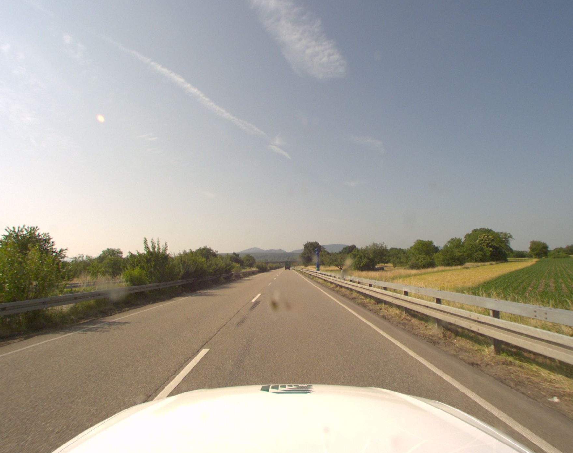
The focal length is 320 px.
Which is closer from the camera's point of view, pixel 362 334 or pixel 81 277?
pixel 362 334

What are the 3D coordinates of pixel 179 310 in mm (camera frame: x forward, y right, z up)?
(10919, -3771, -2946)

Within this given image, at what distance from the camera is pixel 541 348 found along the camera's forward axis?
379 centimetres

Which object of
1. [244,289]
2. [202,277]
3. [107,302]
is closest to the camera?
[107,302]

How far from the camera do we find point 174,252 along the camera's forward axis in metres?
21.8

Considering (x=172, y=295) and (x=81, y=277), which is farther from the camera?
(x=172, y=295)

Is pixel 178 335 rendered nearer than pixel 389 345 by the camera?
No

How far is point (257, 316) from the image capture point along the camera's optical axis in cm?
947

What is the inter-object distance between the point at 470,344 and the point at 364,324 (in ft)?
8.01

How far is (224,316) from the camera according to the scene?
9.43 metres

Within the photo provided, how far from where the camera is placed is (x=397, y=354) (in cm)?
520

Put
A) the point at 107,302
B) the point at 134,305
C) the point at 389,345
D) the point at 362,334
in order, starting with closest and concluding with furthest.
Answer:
the point at 389,345 < the point at 362,334 < the point at 107,302 < the point at 134,305

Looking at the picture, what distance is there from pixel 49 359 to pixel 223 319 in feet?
14.7

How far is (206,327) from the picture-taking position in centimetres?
768

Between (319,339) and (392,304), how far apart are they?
17.3 ft

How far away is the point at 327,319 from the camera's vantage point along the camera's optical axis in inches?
342

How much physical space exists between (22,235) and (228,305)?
190 feet

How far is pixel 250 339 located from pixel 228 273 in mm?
30560

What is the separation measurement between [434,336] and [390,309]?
365cm

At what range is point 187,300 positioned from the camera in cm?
1475

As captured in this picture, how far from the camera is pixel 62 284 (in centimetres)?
966

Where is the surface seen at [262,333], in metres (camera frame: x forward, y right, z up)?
(6.96, -0.54, -2.40)

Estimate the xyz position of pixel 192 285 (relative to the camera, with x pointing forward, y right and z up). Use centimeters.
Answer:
(2294, -693, -433)
